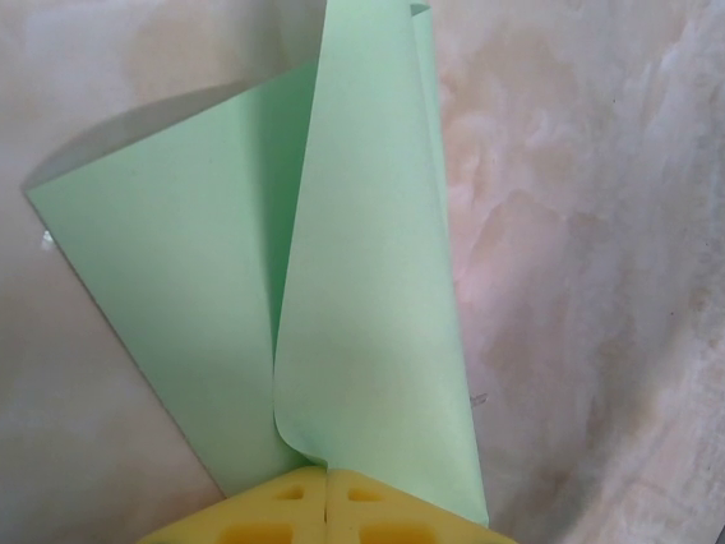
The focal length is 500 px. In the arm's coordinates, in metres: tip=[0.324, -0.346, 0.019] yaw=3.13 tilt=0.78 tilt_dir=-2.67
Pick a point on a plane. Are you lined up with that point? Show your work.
Plane: at (356, 294)
Where the gripper would land if it went straight down: (318, 489)
Offset right in the image ≈ 0.004 m
Offset up in the image ≈ 0.038 m
Image right, in the arm's axes = (cos(yaw), sin(yaw)) = (cos(3.13), sin(3.13)) = (-1.000, 0.012)
Image up, in the arm's axes = (-sin(yaw), cos(yaw)) = (-0.012, -1.000)
Move = offset right × image right + offset up × image up = 0.004 × (-1.000, 0.012) + 0.038 × (-0.012, -1.000) = (-0.004, -0.038) m
New position = tip + move = (0.324, -0.346) + (-0.004, -0.038) = (0.320, -0.384) m
Distance to move = √((-0.004)² + (-0.038)²) = 0.038 m
Lined up (within 0.02 m)? 0.038 ≥ 0.02, so no
